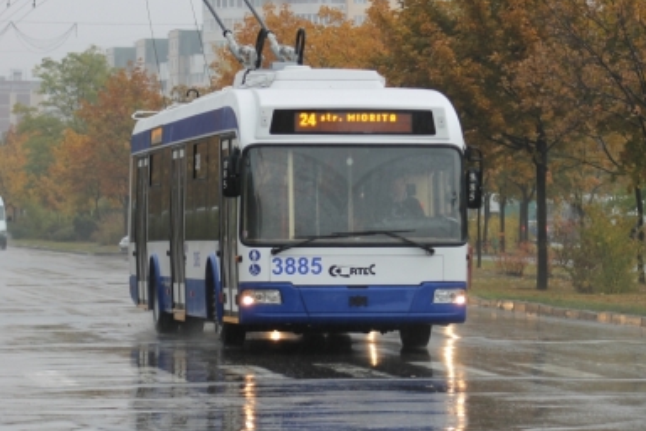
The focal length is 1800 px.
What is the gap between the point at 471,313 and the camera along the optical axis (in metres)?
30.9

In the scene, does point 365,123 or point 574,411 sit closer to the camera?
point 574,411

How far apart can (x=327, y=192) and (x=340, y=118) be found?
932mm

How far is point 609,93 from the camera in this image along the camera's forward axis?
31956mm

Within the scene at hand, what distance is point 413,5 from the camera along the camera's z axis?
124ft

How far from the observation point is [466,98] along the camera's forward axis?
36.3 metres

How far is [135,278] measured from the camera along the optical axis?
27.7m

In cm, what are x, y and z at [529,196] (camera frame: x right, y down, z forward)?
(598, -56, 5219)

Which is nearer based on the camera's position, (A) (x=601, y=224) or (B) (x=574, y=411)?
(B) (x=574, y=411)

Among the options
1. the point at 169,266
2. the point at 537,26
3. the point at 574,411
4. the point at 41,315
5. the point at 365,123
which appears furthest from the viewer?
the point at 537,26

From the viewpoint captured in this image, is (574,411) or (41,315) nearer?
(574,411)

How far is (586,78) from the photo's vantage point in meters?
32.0

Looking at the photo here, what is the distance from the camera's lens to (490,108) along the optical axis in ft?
118

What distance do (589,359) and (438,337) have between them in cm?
434

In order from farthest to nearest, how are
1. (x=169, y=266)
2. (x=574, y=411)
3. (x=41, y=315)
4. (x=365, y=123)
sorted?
(x=41, y=315), (x=169, y=266), (x=365, y=123), (x=574, y=411)

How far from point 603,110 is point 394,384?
17522 millimetres

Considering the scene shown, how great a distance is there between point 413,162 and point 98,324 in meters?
8.41

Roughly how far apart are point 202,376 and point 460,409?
4.18 m

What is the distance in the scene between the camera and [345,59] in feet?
178

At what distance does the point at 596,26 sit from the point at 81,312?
11.7 metres

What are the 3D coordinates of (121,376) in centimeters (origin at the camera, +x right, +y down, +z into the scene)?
(-201, 160, 1806)

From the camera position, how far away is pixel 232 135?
67.6 ft

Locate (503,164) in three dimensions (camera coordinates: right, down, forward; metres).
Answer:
(4.23, -1.20, 42.11)
